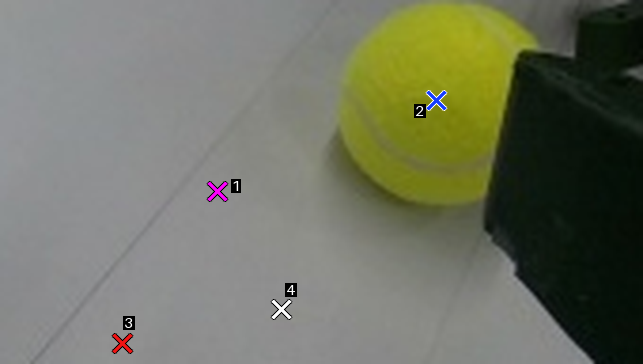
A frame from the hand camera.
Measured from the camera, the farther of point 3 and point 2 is point 2.
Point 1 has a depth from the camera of 27.2 cm.
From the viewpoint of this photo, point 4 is 25.2 cm away.
